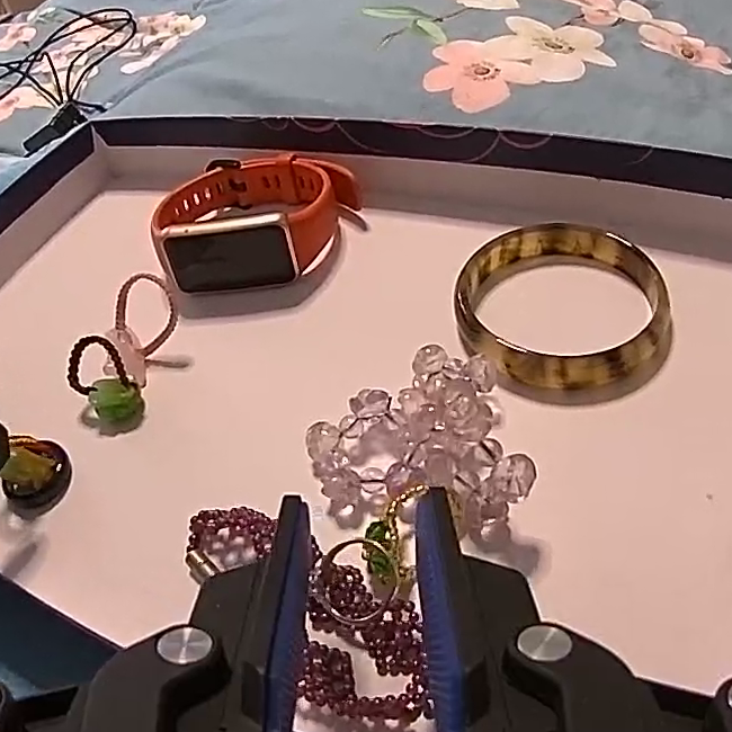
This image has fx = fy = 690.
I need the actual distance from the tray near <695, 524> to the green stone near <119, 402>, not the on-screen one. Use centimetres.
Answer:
15.6 cm.
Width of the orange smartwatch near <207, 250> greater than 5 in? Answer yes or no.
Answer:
No.
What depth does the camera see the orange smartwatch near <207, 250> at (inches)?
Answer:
8.5 in.
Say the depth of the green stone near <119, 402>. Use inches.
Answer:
7.5 in.
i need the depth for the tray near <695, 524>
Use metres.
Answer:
0.141 m.
